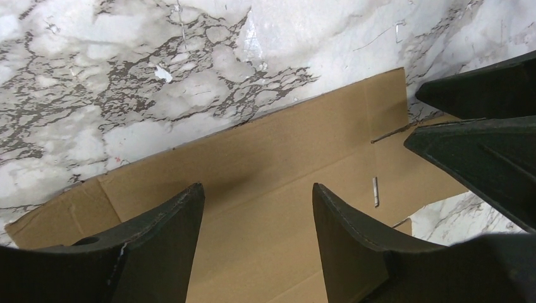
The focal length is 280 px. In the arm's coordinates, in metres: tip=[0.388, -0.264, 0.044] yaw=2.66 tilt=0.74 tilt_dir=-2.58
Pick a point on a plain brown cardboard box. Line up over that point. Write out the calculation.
Plain brown cardboard box: pixel (257, 164)
Where the gripper would land: (241, 175)
Gap right in the picture ≈ 0.012 m
Gap up in the picture ≈ 0.006 m
Picture right, in the arm's axes = (cos(yaw), sin(yaw)) = (cos(2.66), sin(2.66)) = (-0.886, 0.463)
Picture up, in the arm's axes = (-sin(yaw), cos(yaw)) = (-0.463, -0.886)
Move = gap right * picture right + gap up * picture up = 0.012 * (-0.886, 0.463) + 0.006 * (-0.463, -0.886) = (-0.013, 0.000) m
New position = tip + move = (0.388, -0.264) + (-0.013, 0.000) = (0.375, -0.264) m
Distance to move = sqrt((-0.013)^2 + 0.000^2) = 0.013 m
Lined up before moving (within 0.02 m)? 0.013 < 0.02, so yes
